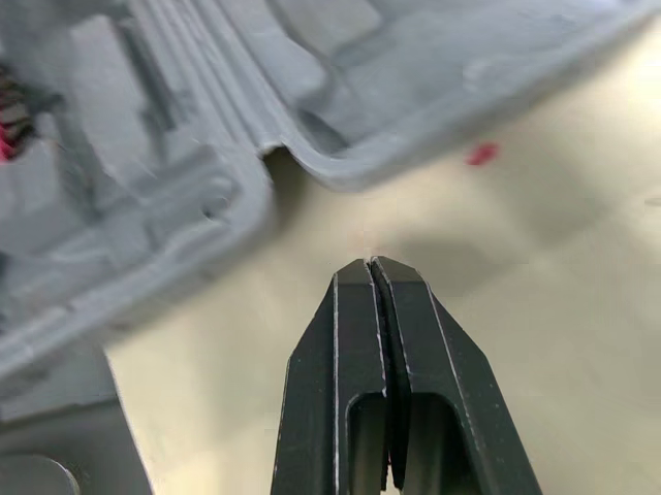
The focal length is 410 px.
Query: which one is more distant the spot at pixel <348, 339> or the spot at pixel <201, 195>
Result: the spot at pixel <201, 195>
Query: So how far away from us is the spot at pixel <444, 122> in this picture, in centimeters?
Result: 11cm
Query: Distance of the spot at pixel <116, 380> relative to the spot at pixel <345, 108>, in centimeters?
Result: 10cm
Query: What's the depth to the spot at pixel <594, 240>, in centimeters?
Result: 11cm
